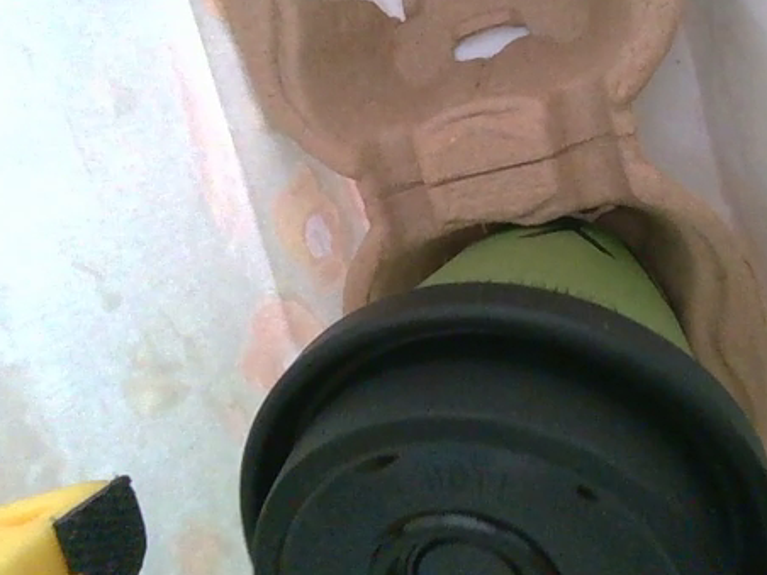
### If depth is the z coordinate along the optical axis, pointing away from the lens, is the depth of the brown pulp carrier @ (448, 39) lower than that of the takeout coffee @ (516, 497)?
No

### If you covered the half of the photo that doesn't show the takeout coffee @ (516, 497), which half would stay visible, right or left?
Right

